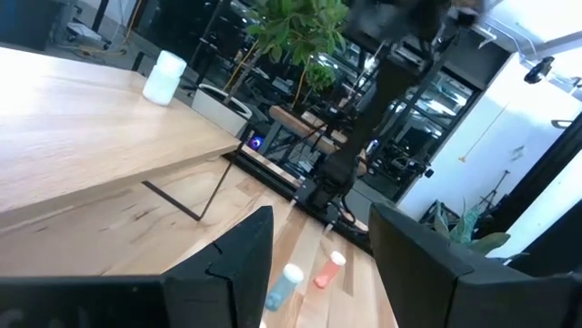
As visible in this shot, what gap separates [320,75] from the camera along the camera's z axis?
2.673 m

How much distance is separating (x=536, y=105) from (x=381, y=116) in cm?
448.8

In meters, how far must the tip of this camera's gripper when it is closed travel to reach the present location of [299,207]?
0.638

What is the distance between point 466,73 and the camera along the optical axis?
410.1cm

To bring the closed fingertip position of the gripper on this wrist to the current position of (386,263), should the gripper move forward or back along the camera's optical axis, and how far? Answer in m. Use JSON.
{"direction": "back", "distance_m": 0.020}

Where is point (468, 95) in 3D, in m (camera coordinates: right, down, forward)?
(2.396, -0.983, 4.001)

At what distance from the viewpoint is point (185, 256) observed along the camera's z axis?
389 mm

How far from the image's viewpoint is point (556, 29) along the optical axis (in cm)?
350.9

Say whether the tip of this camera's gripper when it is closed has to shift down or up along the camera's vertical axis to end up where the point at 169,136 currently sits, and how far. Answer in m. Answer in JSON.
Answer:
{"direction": "up", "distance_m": 0.052}

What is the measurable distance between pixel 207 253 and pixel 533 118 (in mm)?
5034

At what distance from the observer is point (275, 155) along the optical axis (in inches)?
105.54

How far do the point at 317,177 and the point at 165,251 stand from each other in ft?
1.466

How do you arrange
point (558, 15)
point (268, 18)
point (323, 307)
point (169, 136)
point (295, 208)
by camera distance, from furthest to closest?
point (558, 15)
point (295, 208)
point (268, 18)
point (323, 307)
point (169, 136)

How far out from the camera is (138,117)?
0.307m

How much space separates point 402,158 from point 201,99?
2360 millimetres

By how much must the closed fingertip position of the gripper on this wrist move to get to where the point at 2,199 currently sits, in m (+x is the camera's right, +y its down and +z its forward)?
(-0.151, -0.003, 0.031)

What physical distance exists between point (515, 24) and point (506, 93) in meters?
0.874

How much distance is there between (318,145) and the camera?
2.369 m

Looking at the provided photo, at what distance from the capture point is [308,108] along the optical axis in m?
2.542

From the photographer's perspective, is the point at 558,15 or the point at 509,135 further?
the point at 509,135

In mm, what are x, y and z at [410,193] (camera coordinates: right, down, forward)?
(1720, 390, 4330)

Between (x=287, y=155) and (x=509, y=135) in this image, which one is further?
(x=509, y=135)

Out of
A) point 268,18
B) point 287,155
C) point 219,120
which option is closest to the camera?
point 268,18

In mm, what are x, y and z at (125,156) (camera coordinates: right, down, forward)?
(-134, -9, 233)

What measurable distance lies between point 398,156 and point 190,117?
2.551 meters

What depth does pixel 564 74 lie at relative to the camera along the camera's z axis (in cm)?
373.7

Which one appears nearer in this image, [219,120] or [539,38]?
[219,120]
